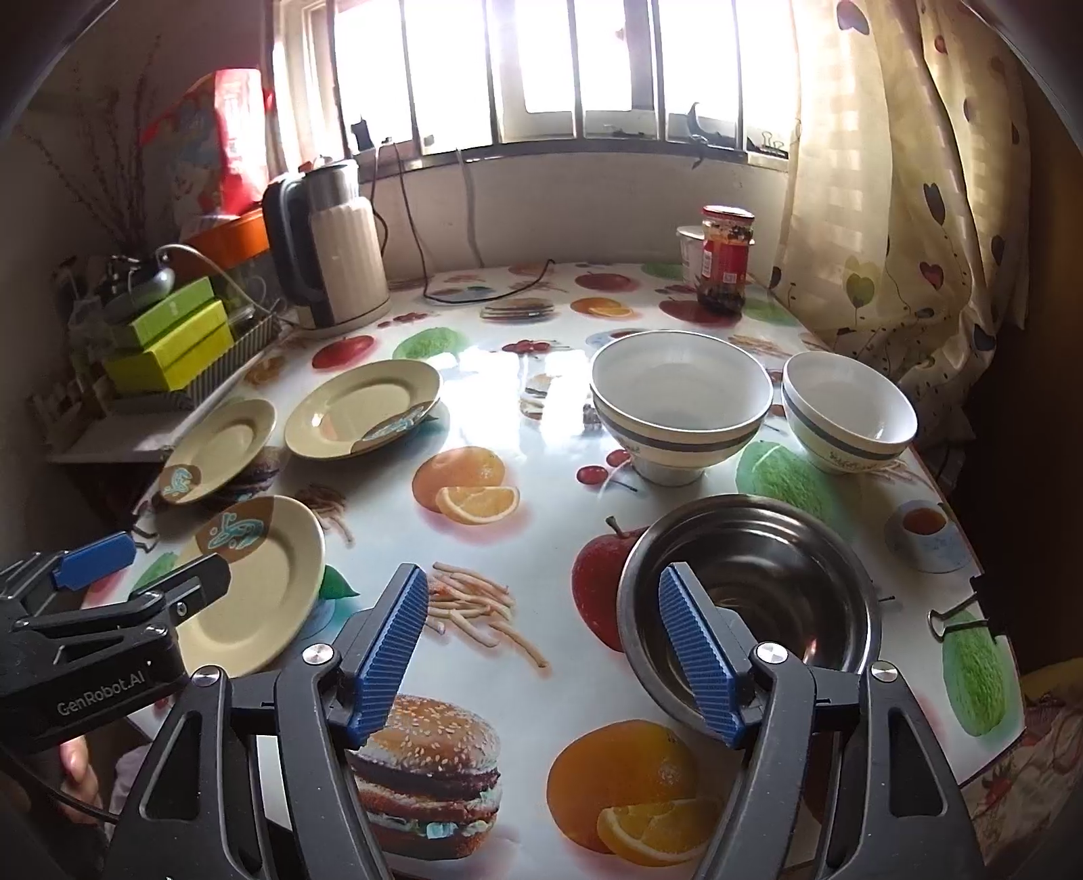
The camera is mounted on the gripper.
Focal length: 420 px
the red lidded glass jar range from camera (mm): 399
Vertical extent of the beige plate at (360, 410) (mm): 16
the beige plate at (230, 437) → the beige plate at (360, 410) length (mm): 154
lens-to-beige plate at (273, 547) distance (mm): 240
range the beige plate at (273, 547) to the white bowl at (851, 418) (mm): 438
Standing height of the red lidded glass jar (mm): 132
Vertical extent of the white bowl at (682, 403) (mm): 70
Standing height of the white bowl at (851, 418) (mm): 60
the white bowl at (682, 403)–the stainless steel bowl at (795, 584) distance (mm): 137
